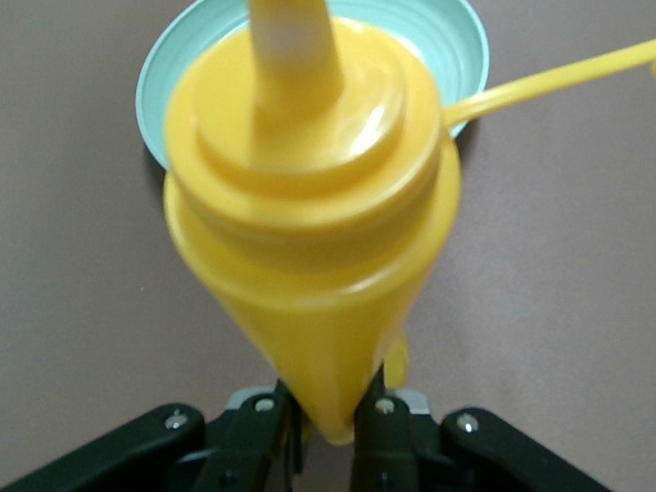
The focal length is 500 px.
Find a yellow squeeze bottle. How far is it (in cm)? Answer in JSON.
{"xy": [313, 181], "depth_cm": 6.3}
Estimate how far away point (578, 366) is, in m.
0.202
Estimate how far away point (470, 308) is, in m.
0.220
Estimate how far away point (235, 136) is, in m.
0.064
